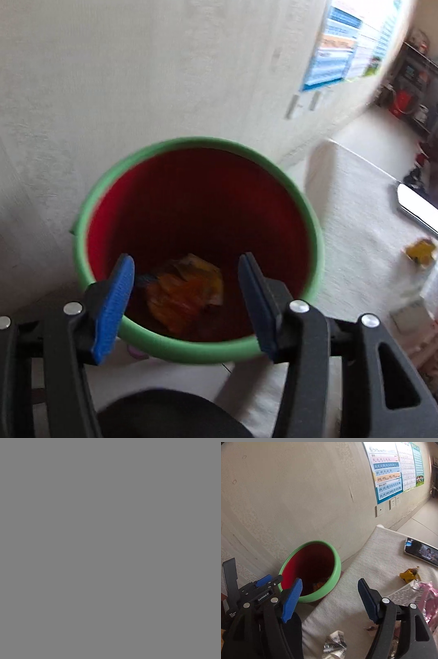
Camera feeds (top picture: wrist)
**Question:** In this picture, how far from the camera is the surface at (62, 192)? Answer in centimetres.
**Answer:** 32.7 centimetres

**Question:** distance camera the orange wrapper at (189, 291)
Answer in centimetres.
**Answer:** 39.2 centimetres

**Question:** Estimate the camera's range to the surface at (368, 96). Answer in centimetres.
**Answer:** 149.7 centimetres

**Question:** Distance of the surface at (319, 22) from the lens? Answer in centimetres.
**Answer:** 45.6 centimetres

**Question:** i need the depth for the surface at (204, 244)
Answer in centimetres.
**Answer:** 42.7 centimetres

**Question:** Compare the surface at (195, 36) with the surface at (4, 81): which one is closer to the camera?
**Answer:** the surface at (4, 81)

